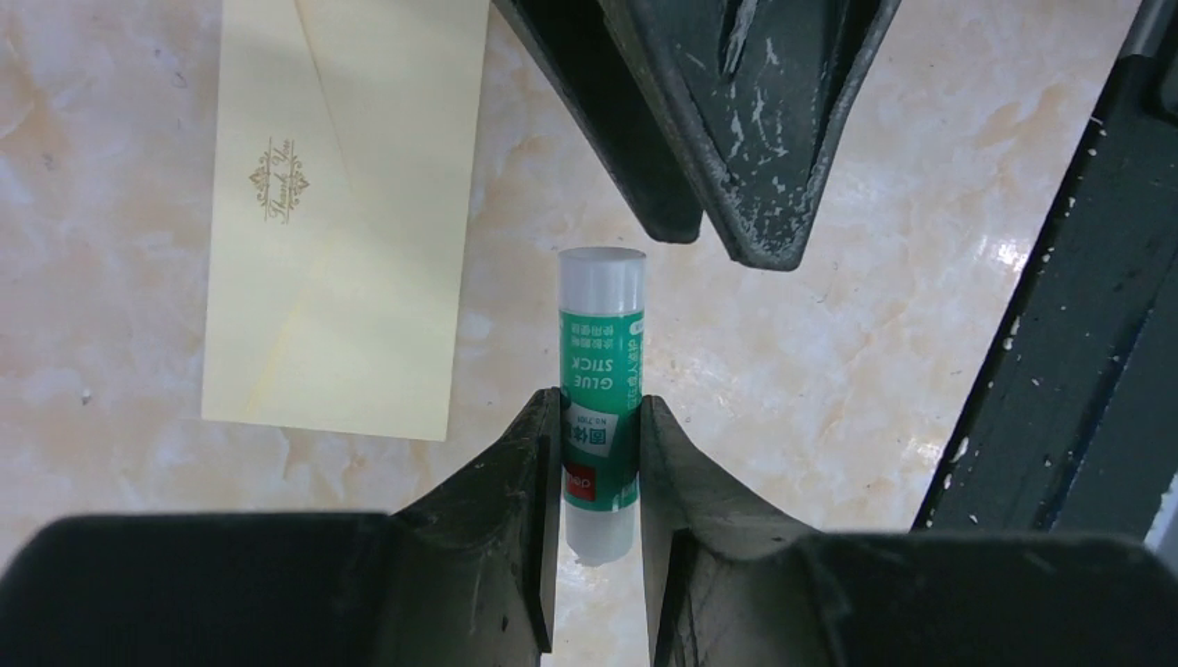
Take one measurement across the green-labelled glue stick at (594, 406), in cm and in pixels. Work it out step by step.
Actual span: about 1.7 cm
Edge pixels: (561, 406), (638, 406)
Span in the image = 638 - 561 = 77 px
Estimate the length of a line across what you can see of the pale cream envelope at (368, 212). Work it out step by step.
Actual span: about 10.9 cm
Edge pixels: (214, 200), (464, 220)
Span in the image = sqrt((464 - 214)^2 + (220 - 200)^2) = 251 px
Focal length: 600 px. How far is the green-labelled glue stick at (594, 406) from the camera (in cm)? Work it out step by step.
Distance = focal length * actual span / span in the image = 600 * 1.7 / 77 = 13.2 cm
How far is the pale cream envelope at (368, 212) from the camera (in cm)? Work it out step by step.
Distance = focal length * actual span / span in the image = 600 * 10.9 / 251 = 26.1 cm
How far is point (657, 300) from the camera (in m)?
0.285
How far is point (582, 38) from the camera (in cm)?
12.4
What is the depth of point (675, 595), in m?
0.081
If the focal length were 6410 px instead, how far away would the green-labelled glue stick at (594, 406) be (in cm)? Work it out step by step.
Distance = focal length * actual span / span in the image = 6410 * 1.7 / 77 = 141.5 cm
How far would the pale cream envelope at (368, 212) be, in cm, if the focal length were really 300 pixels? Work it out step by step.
Distance = focal length * actual span / span in the image = 300 * 10.9 / 251 = 13.0 cm
